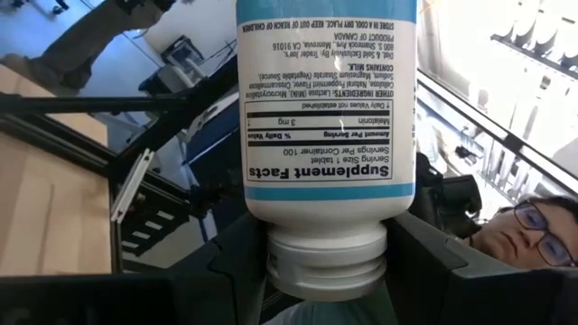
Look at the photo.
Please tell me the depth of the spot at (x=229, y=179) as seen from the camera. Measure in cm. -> About 77.9 cm.
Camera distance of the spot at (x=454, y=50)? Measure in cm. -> About 312.0 cm.
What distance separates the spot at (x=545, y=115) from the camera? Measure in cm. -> About 251.5 cm.
